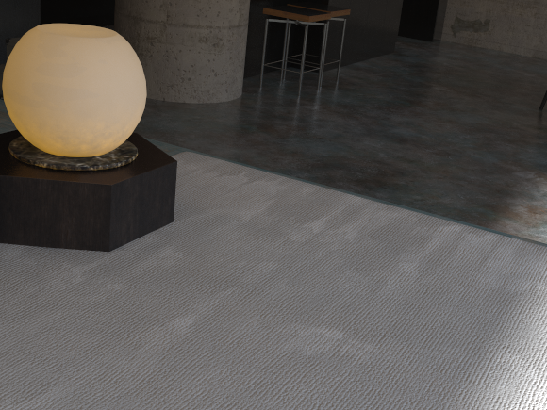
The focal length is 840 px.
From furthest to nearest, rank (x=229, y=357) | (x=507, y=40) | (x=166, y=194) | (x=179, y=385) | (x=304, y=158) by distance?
(x=507, y=40) → (x=304, y=158) → (x=166, y=194) → (x=229, y=357) → (x=179, y=385)

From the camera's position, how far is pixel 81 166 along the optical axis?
2.76 metres

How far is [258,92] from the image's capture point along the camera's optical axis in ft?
24.0

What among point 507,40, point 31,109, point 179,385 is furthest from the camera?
point 507,40

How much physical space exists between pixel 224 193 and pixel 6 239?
0.95 meters

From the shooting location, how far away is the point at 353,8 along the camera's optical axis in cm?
880

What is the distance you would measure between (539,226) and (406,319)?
2.58m

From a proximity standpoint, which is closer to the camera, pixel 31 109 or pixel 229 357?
pixel 229 357

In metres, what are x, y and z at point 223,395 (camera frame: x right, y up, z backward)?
(-0.12, -0.46, -2.02)

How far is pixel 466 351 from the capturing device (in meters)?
2.33

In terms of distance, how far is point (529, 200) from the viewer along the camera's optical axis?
17.2ft

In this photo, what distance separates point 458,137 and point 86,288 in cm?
464

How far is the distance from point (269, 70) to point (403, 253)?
214 inches

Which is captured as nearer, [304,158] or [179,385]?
[179,385]

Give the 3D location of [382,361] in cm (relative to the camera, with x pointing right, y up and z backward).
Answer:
(29, -42, -224)

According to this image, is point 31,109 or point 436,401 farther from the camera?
point 31,109

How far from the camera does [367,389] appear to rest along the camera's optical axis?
2.10 meters

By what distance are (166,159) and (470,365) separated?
4.28 feet

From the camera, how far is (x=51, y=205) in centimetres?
269

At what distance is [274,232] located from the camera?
304 cm

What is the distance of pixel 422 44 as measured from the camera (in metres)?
11.2

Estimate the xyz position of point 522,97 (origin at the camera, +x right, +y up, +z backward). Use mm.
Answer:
(2569, 1109, -8464)

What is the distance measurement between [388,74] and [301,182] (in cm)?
545
